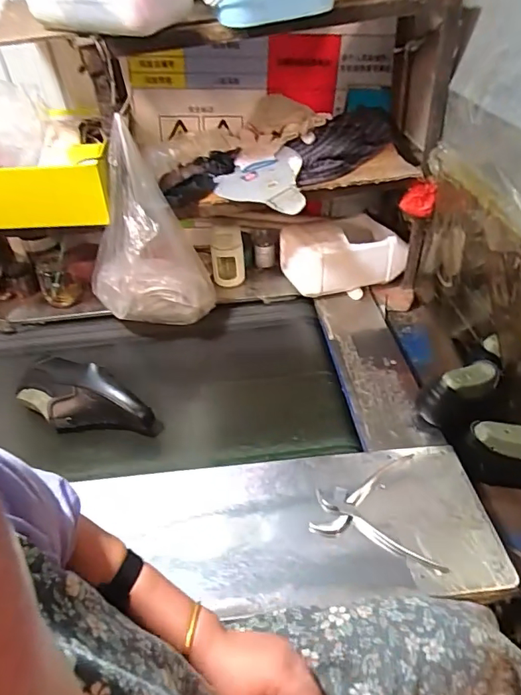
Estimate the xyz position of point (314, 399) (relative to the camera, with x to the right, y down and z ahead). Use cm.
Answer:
(9.9, 9.5, 90.8)

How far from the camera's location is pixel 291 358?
99.4 centimetres

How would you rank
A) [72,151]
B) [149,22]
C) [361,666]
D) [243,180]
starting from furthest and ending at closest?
1. [243,180]
2. [72,151]
3. [149,22]
4. [361,666]

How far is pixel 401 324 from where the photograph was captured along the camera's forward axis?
116.9 centimetres

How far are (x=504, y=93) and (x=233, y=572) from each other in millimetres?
790

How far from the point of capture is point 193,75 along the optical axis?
3.372ft

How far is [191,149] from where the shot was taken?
1.02 metres

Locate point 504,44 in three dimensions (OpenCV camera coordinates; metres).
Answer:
(0.366, -0.454, 0.745)

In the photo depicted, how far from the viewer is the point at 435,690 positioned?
521 millimetres

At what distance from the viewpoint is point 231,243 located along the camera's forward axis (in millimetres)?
1138

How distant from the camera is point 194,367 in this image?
3.355 feet

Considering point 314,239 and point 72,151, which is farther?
point 314,239

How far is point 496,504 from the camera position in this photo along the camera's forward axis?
31.36 inches

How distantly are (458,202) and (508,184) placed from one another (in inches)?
7.92

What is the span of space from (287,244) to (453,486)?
0.65 m

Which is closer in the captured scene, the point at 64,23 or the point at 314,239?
the point at 64,23

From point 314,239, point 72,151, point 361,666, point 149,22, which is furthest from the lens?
point 314,239

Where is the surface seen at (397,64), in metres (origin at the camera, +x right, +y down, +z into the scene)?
(0.288, -0.597, 1.046)

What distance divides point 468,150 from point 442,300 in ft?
1.19

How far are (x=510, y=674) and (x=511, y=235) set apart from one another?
606 millimetres

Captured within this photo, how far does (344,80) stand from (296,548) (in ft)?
3.11

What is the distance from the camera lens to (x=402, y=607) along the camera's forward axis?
1.884 ft

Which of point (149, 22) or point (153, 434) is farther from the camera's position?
point (153, 434)
